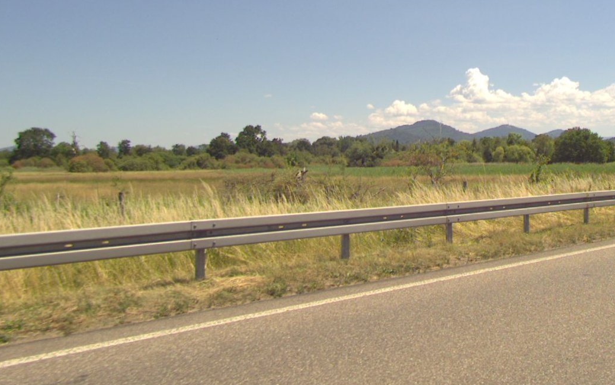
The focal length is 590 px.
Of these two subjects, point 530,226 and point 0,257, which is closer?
point 0,257

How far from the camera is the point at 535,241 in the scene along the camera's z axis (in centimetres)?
908

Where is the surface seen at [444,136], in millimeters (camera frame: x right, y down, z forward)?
(6039, -2343, 25092)

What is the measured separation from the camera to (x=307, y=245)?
9.51 meters

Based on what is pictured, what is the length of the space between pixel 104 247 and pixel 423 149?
801 inches

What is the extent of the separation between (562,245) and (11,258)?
24.8ft

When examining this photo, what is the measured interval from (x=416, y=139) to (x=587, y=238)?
1559 centimetres

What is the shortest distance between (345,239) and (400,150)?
616 inches

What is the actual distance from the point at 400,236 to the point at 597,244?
10.9 ft

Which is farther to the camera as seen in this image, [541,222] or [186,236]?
[541,222]

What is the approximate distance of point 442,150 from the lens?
952 inches

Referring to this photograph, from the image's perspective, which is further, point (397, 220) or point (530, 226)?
point (530, 226)

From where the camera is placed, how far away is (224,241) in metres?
6.73

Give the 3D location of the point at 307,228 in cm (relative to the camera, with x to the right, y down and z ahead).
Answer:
(3, 42, 737)

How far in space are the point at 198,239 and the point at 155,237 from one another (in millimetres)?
439

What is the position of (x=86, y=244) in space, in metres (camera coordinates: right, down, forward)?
(-2.10, 0.47, 6.03)

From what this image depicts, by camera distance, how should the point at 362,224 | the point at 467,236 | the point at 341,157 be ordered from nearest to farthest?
the point at 362,224, the point at 467,236, the point at 341,157

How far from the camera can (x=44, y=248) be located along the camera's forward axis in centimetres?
582

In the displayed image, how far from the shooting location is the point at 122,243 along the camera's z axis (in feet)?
20.3

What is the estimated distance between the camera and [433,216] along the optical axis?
8.54 meters

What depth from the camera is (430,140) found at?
82.8 ft

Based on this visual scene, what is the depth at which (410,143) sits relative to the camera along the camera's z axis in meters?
24.8

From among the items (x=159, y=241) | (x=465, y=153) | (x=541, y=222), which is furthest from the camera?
(x=465, y=153)
